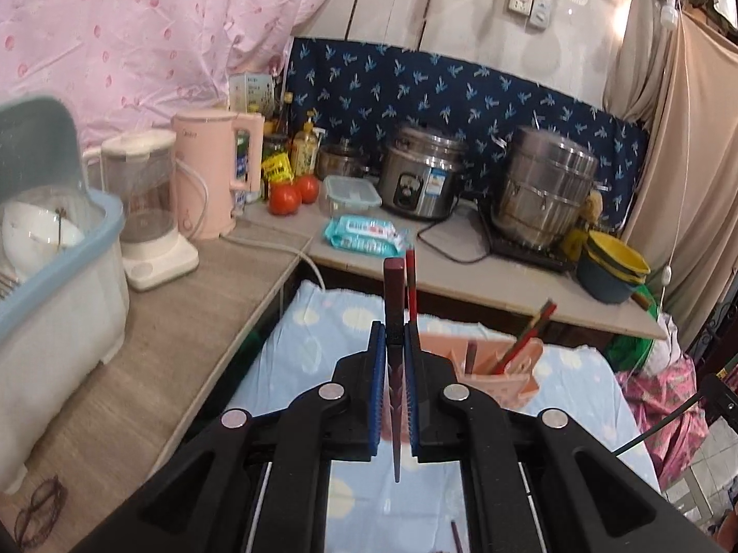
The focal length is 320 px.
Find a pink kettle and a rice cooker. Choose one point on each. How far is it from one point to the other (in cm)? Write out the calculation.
Pink kettle: pixel (210, 148), depth ≈ 47.9 cm
Rice cooker: pixel (420, 180), depth ≈ 86.8 cm
Difference in the image plane ≈ 39.9 cm
Depth difference = 86.8 - 47.9 = 38.9 cm
Total distance = √(difference in the image plane² + depth difference²) = √(39.9² + 38.9²) = 55.7 cm
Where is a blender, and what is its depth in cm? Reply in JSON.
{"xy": [135, 162], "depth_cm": 33.3}
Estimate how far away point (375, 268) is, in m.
0.67
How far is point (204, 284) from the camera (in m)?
0.45
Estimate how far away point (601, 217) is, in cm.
102.9
